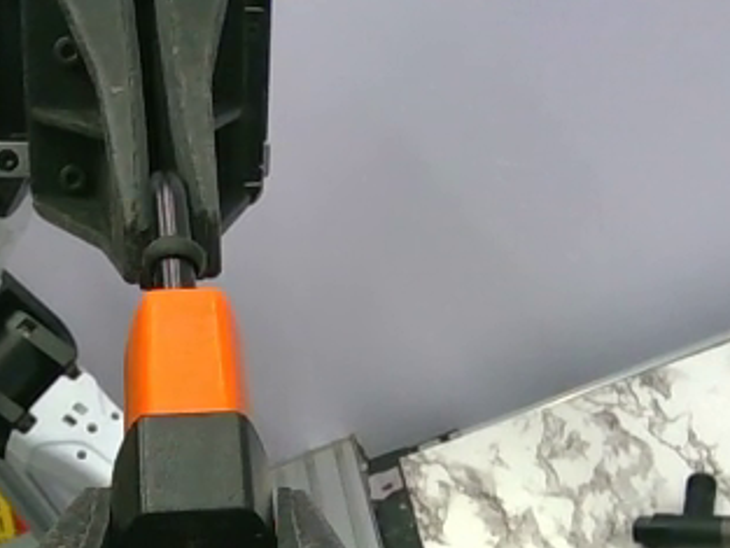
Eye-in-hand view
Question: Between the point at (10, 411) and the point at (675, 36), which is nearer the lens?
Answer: point at (10, 411)

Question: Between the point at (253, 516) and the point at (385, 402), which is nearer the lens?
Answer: point at (253, 516)

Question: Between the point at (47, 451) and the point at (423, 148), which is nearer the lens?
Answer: point at (47, 451)

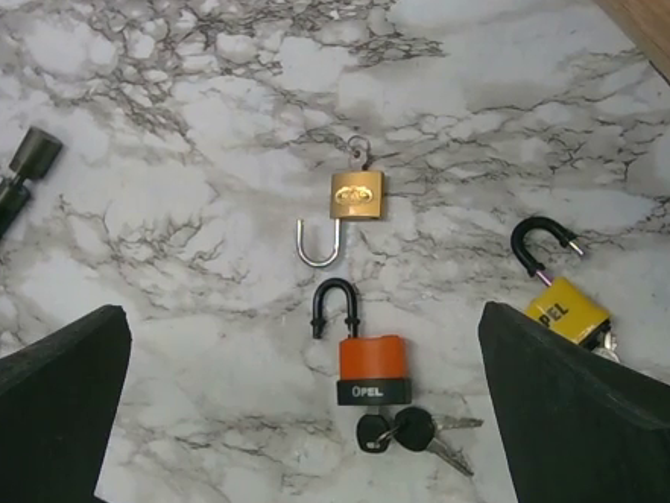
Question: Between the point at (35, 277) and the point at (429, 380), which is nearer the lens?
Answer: point at (429, 380)

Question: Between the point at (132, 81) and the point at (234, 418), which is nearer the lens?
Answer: point at (234, 418)

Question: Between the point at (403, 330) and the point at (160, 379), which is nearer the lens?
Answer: point at (403, 330)

